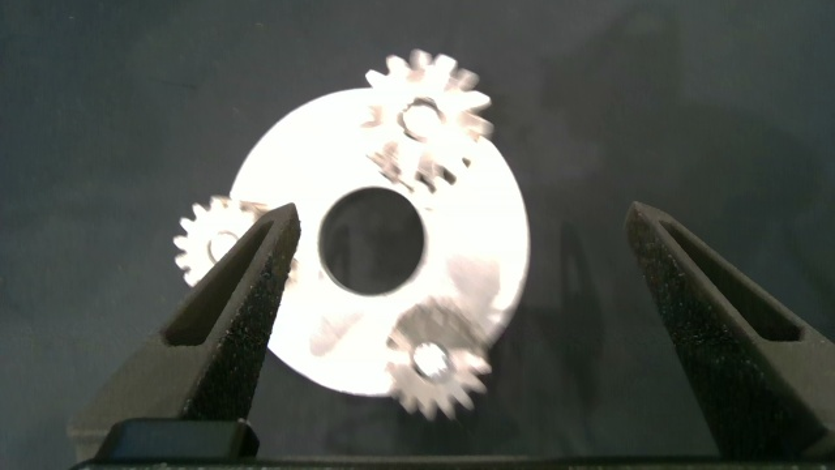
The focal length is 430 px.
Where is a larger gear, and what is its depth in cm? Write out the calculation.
Location: (424, 125)
Endpoints: (371, 119), (488, 122)
Apparent span = √((488 − 371)² + (122 − 119)²) = 117 px
Actual span ≈ 4.5 cm
Depth = focal length × actual span ÷ apparent span = 430 × 4.5 ÷ 117 = 16.5 cm
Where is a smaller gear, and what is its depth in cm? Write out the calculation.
Location: (439, 364)
Endpoints: (419, 306), (451, 417)
Apparent span = √((451 − 419)² + (417 − 306)²) = 116 px
Actual span ≈ 4.4 cm
Depth = focal length × actual span ÷ apparent span = 430 × 4.4 ÷ 116 = 16.3 cm
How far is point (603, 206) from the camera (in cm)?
19.1
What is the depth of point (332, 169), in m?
0.190
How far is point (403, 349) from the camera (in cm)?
16.2
